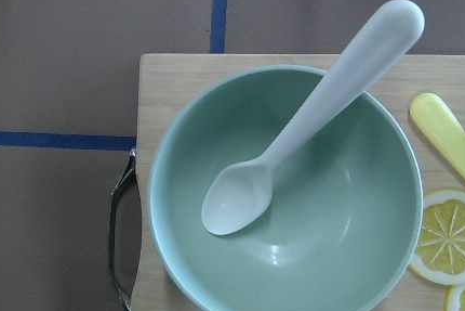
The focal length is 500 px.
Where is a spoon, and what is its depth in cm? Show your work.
Location: (239, 195)
Endpoints: (207, 227), (419, 8)
Size in the image = sqrt((419 - 207)**2 + (227 - 8)**2) = 305 px
Real size ~ 16.0 cm
Depth = focal length * real size / size in the image = 500 * 16.0 / 305 = 26.2 cm
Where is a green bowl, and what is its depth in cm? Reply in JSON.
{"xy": [328, 250], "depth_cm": 28.5}
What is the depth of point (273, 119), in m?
0.290
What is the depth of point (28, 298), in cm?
35.1
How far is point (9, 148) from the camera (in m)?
0.356
